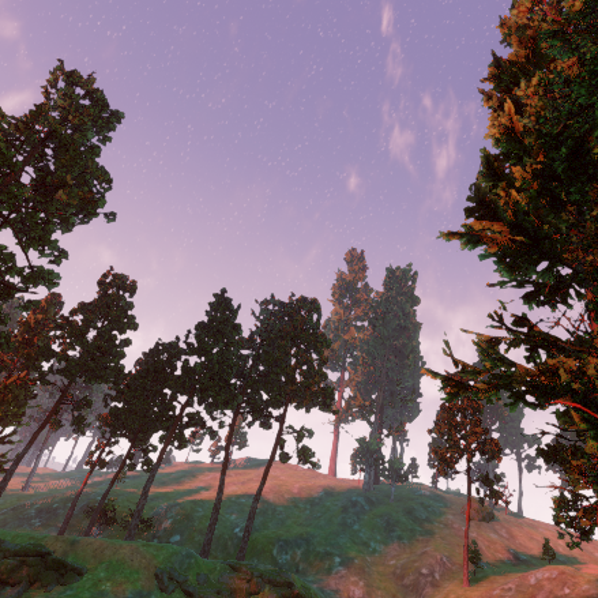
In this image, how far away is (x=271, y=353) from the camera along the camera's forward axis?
211 ft

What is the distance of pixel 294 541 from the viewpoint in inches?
2392

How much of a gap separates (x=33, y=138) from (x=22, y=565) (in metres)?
40.4

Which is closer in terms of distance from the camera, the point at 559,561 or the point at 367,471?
the point at 559,561

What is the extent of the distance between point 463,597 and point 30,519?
181 ft

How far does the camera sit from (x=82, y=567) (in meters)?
41.1

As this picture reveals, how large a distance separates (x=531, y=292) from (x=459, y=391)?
14445 millimetres

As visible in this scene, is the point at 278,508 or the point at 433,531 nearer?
the point at 433,531

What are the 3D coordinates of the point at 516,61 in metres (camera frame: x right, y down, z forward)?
(22.64, -24.64, 41.47)

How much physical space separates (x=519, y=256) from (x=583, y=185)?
7.78 metres

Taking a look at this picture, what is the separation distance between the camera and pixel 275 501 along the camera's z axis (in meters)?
73.1

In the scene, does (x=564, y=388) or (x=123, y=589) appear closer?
(x=564, y=388)

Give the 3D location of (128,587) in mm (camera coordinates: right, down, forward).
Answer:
(-14164, 24293, 40712)

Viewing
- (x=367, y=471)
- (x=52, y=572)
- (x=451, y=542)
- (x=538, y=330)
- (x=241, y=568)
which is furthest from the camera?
(x=367, y=471)

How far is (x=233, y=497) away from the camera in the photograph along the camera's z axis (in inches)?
2908

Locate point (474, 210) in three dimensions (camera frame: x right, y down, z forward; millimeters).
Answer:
(14627, -7401, 34400)

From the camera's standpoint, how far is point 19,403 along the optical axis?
62.0 metres

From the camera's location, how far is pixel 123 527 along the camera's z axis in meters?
59.6

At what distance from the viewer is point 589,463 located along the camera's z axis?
2066 cm

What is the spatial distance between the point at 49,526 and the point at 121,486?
56.0 feet

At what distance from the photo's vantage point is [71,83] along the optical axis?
176 feet

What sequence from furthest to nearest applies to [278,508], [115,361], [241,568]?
[278,508] → [115,361] → [241,568]

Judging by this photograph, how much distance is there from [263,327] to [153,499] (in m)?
31.7
